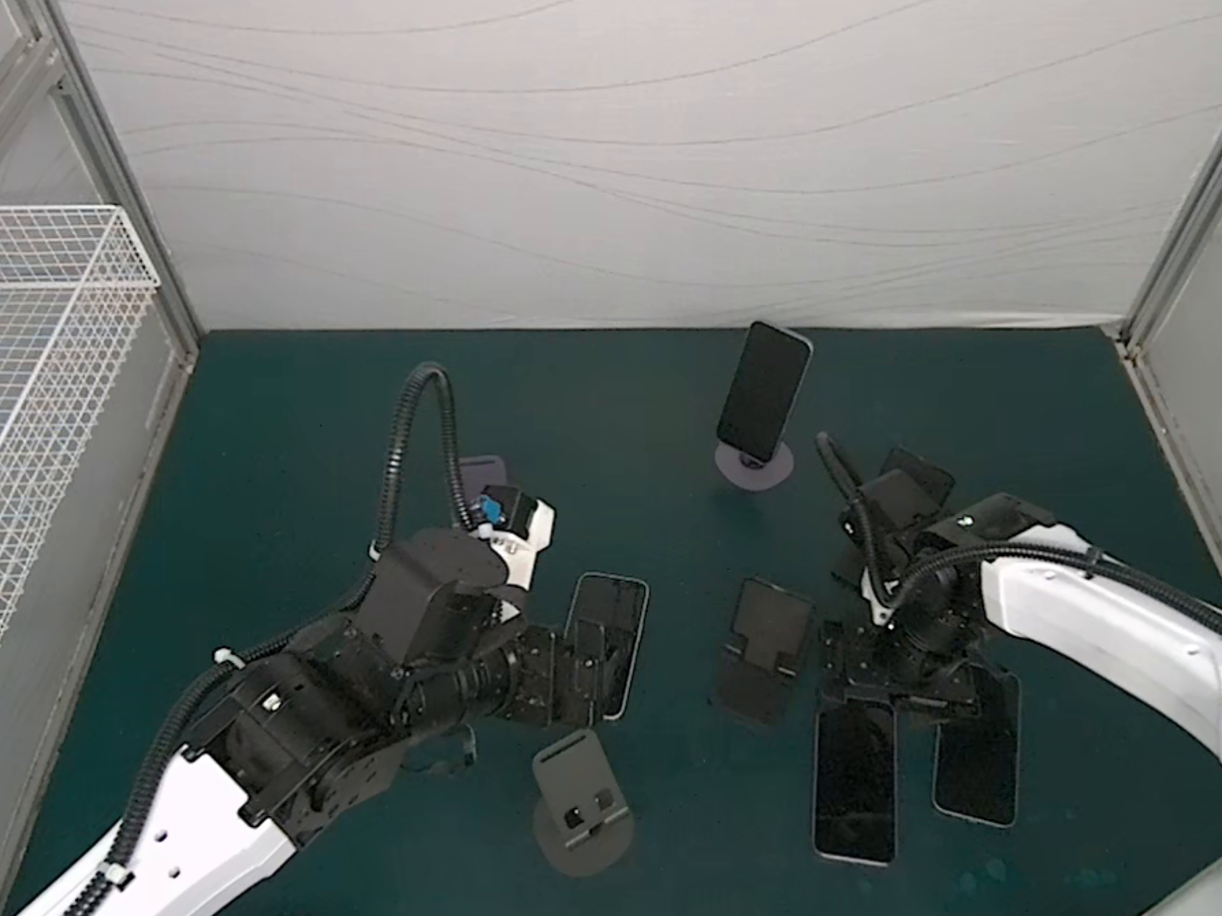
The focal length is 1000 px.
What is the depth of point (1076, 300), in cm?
124.7
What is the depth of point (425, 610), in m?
0.511
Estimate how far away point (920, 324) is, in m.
1.276
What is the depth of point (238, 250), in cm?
117.2
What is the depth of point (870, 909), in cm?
82.7
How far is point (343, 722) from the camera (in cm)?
49.7
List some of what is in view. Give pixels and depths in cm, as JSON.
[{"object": "dark centre stand", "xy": [760, 661], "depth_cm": 91.5}, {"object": "back centre phone", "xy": [768, 376], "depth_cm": 100.2}]
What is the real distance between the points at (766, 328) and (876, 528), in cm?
33.0
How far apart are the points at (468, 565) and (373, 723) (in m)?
0.094
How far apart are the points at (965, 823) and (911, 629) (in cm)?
24.4
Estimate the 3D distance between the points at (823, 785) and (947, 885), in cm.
12.4
